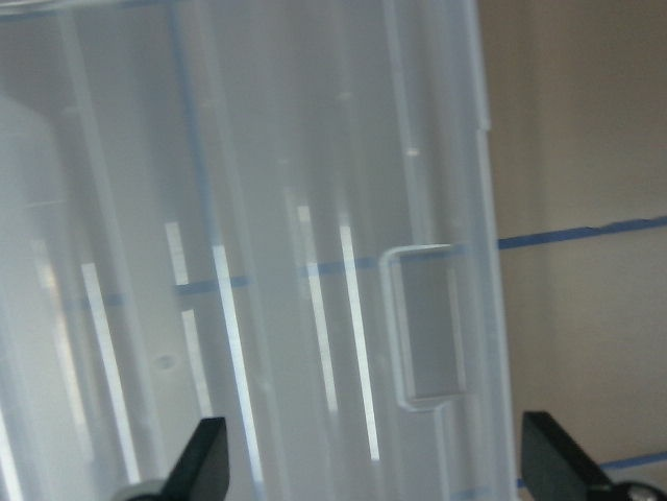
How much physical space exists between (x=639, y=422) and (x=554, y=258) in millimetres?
195

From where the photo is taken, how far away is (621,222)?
0.45 m

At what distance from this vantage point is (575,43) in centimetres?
42.5

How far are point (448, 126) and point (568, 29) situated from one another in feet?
0.44

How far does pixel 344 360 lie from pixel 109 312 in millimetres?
210

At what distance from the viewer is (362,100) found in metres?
0.41

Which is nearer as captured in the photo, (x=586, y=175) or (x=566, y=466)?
(x=566, y=466)

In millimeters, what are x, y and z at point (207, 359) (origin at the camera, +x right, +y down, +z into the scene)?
(-114, 97, 432)

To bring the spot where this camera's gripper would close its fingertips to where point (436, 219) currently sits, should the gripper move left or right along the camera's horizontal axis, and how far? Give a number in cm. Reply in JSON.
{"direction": "right", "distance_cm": 7.8}

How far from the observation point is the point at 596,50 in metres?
0.43

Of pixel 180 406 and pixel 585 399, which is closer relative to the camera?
pixel 180 406

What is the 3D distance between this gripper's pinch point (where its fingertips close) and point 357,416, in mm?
310

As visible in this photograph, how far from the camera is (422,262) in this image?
0.44 meters

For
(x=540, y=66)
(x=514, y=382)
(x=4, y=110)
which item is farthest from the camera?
(x=514, y=382)

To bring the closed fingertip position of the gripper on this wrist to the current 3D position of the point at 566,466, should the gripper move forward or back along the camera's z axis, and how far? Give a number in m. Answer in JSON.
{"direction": "back", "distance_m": 0.044}

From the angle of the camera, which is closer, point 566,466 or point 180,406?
point 566,466

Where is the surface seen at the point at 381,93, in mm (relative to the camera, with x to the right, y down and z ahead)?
(40, -135, 416)

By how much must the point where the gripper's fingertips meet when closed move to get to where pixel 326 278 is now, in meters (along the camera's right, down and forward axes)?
(-0.020, -0.033, 0.273)

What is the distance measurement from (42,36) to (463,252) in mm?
393

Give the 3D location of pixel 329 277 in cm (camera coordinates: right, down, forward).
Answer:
(-0.5, 2.4, 43.3)

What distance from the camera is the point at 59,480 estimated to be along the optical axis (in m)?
0.43

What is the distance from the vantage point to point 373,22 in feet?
1.33

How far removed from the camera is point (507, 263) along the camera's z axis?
1.468 feet

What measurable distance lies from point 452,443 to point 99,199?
0.39 m

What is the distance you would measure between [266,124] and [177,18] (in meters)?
0.11

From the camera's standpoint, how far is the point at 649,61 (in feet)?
1.42

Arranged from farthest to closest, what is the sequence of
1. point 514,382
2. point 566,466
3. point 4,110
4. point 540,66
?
1. point 514,382
2. point 540,66
3. point 4,110
4. point 566,466
